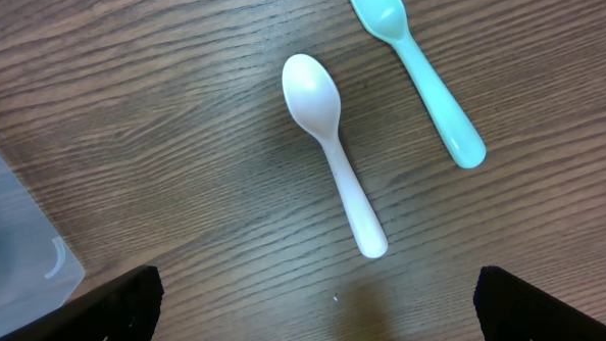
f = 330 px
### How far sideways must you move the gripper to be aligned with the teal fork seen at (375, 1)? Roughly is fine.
right: 0.04 m

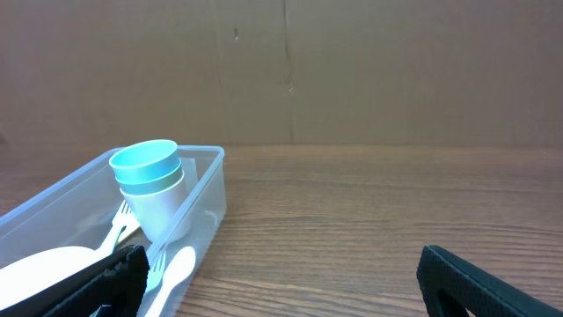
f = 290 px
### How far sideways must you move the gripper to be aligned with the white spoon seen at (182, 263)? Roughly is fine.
left: 0.11 m

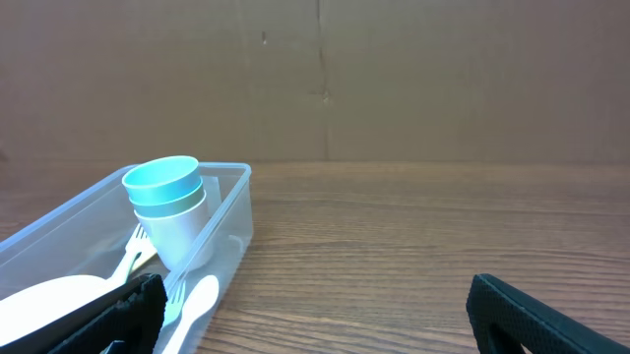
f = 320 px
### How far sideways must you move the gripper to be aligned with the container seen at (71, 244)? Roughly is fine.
left: 0.26 m

